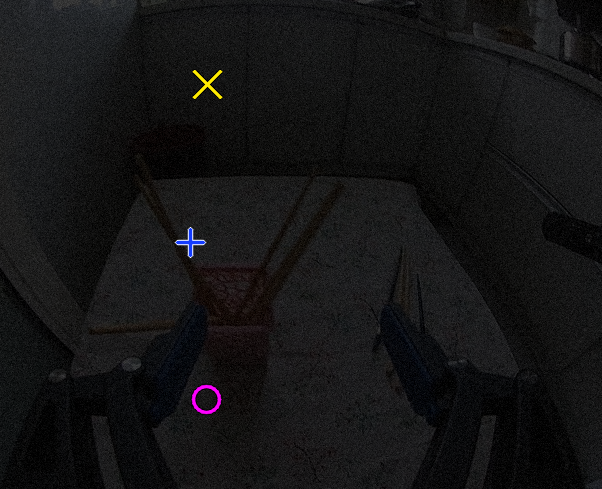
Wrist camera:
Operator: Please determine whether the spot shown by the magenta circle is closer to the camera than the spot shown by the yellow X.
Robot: Yes
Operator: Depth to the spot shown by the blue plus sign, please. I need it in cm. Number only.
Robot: 42.4
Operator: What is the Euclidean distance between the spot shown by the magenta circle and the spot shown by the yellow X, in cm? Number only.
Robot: 98.9
